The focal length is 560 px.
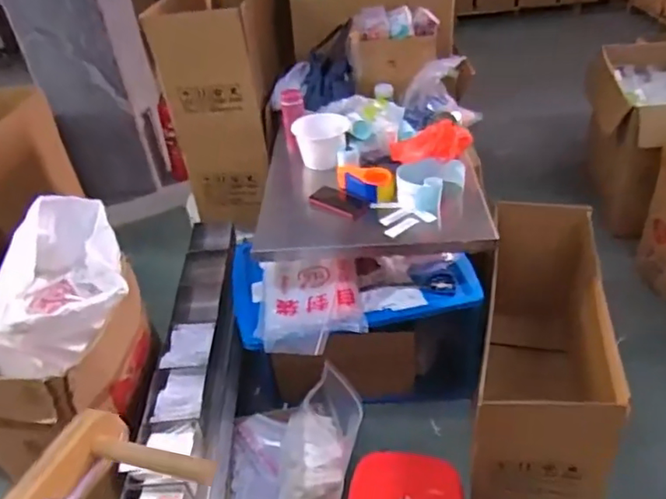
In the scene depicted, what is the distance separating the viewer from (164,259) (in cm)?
240.9

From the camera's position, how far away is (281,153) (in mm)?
1715

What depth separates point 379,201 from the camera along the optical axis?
148.8cm

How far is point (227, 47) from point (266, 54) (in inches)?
12.63

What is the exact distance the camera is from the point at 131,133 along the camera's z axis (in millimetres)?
2511

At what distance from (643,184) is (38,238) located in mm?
1943

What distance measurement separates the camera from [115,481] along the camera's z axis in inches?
50.11

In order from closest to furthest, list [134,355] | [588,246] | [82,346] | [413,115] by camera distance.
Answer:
[82,346]
[134,355]
[588,246]
[413,115]

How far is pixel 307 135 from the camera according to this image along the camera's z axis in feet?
5.55

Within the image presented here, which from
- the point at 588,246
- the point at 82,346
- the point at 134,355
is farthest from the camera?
the point at 588,246

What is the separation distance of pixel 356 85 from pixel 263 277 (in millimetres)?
788

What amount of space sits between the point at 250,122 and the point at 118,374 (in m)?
0.90

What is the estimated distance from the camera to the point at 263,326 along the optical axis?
1.37 meters

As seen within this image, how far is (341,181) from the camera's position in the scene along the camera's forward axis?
1589 mm

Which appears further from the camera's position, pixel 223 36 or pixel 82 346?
pixel 223 36

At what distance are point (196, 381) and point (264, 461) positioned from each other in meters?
0.32

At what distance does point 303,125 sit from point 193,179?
19.47 inches

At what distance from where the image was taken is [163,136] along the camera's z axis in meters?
2.72

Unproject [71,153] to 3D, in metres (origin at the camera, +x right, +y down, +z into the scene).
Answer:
(-1.121, -0.411, 2.421)

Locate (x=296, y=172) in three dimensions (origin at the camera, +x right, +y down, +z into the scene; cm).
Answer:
(-11.6, -24.0, 176.4)

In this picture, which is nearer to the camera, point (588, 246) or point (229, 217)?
point (588, 246)

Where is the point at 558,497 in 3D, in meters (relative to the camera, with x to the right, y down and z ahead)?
(0.508, 0.558, 1.261)

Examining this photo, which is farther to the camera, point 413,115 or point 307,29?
point 307,29
